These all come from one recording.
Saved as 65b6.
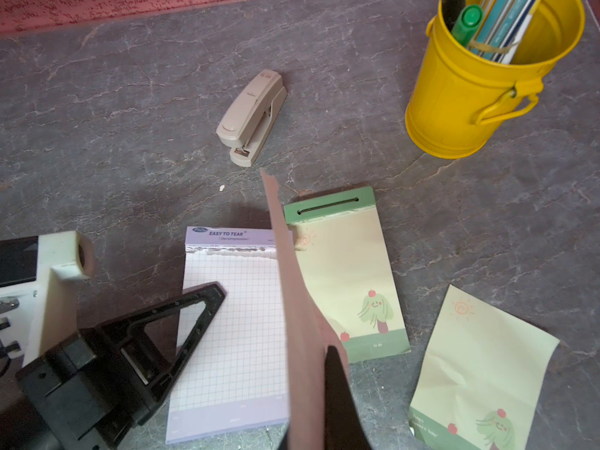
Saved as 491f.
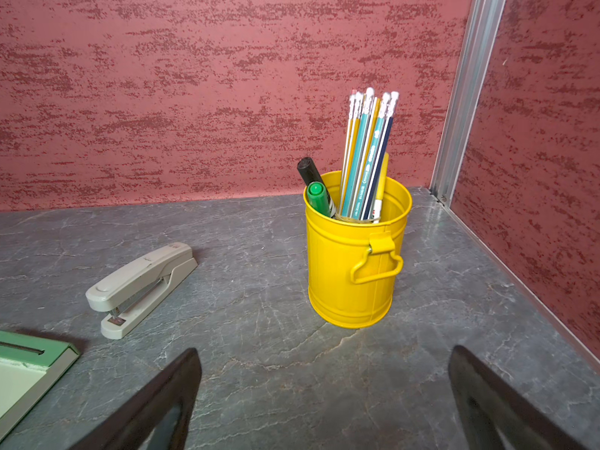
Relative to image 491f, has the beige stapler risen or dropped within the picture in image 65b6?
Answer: risen
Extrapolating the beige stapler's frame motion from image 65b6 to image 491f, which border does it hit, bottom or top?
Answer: bottom
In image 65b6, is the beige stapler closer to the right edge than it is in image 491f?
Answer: yes
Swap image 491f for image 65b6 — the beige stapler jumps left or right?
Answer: right
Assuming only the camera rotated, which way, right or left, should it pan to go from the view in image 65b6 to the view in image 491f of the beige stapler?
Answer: right
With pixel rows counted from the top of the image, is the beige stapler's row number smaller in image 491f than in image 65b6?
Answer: no
